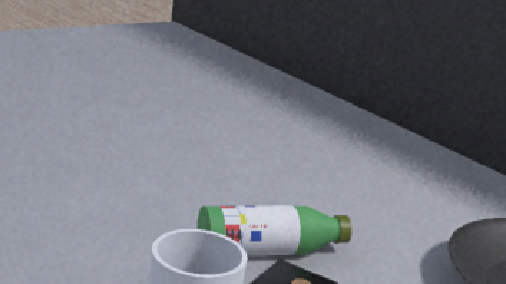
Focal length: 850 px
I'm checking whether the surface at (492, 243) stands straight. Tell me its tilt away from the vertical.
61°
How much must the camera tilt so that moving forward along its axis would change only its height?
69°
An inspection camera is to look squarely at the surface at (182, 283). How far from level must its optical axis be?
0°
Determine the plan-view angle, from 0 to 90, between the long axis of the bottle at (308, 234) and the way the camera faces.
70°
